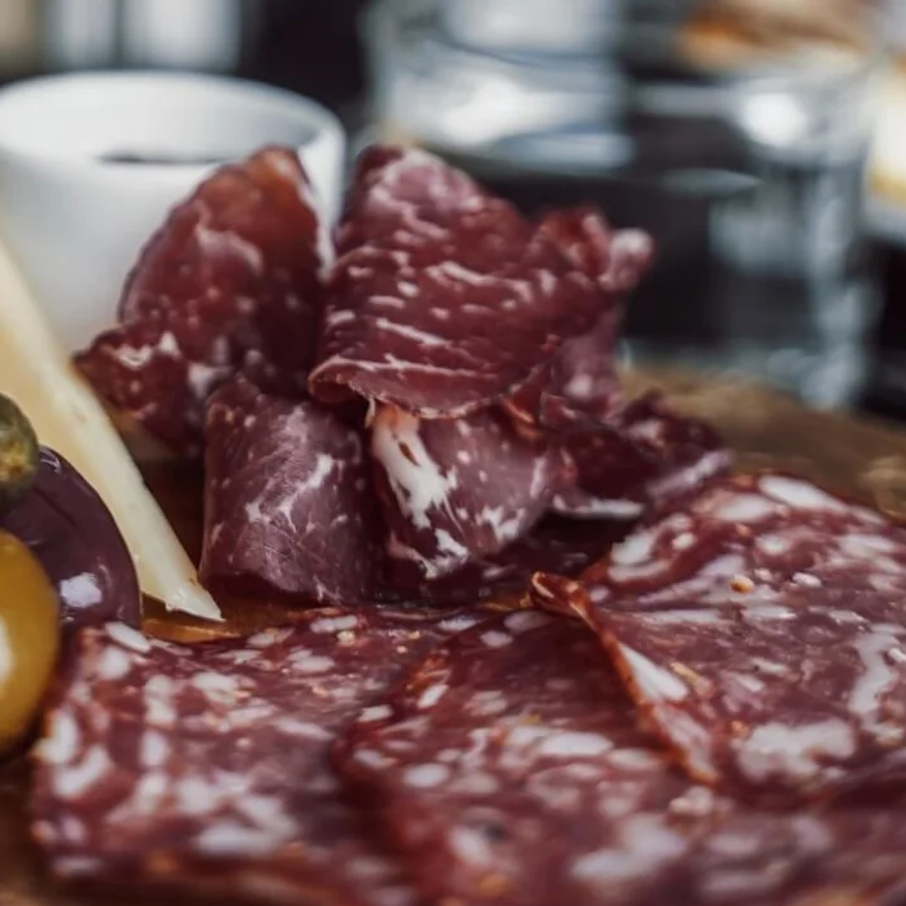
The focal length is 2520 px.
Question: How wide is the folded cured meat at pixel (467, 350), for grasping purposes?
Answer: ~5.2 centimetres

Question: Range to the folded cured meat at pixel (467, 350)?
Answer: ~33.2 centimetres

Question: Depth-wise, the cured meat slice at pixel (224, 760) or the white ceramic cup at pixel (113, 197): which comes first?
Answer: the cured meat slice

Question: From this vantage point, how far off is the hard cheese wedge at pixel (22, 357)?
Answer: ~35.7 centimetres

